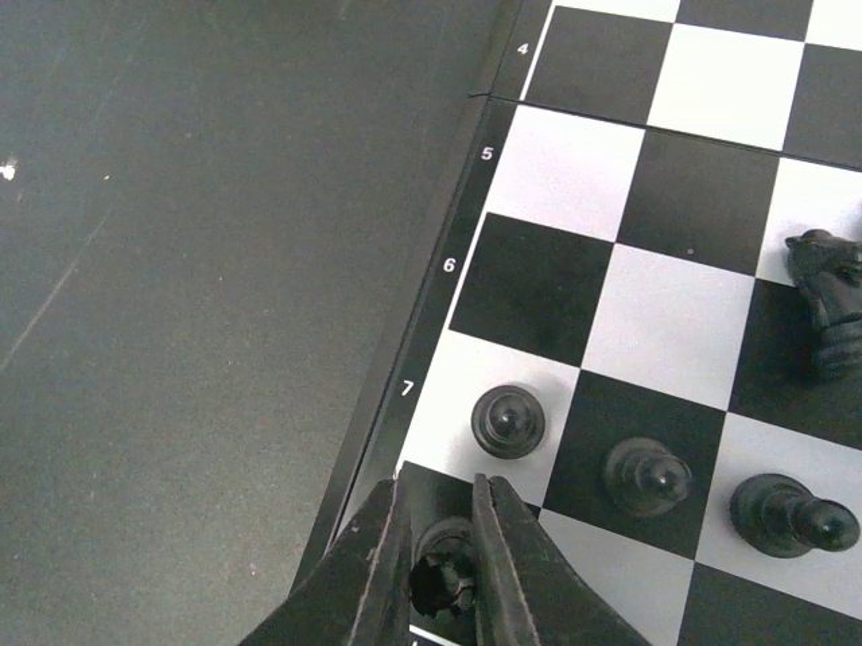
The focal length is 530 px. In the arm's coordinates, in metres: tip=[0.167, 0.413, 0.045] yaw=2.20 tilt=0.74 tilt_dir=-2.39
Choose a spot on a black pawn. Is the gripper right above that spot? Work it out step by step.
Black pawn: pixel (776, 514)
Spot straight below the gripper: (450, 502)
Offset right in the picture ≈ 0.061 m
Offset up in the picture ≈ -0.003 m
Picture right, in the arm's axes = (cos(yaw), sin(yaw)) = (cos(2.20), sin(2.20)) = (-0.589, 0.808)
Picture up, in the arm's axes = (-sin(yaw), cos(yaw)) = (-0.808, -0.589)
Move = offset right × picture right + offset up × picture up = 0.061 × (-0.589, 0.808) + (-0.003) × (-0.808, -0.589) = (-0.034, 0.051) m
Target = tip + move = (0.167, 0.413) + (-0.034, 0.051) = (0.133, 0.464) m
Length of the move = √((-0.034)² + 0.051²) = 0.061 m
Lined up (within 0.02 m)? 0.061 ≥ 0.02, so no
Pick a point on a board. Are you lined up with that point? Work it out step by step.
Board: pixel (656, 140)
Spot straight below the gripper: (450, 502)
Offset right in the picture ≈ 0.053 m
Offset up in the picture ≈ 0.084 m
Picture right, in the arm's axes = (cos(yaw), sin(yaw)) = (cos(2.20), sin(2.20)) = (-0.589, 0.808)
Picture up, in the arm's axes = (-sin(yaw), cos(yaw)) = (-0.808, -0.589)
Move = offset right × picture right + offset up × picture up = 0.053 × (-0.589, 0.808) + 0.084 × (-0.808, -0.589) = (-0.099, -0.007) m
Target = tip + move = (0.167, 0.413) + (-0.099, -0.007) = (0.068, 0.406) m
Length of the move = √((-0.099)² + (-0.007)²) = 0.099 m
Lined up (within 0.02 m)? 0.099 ≥ 0.02, so no
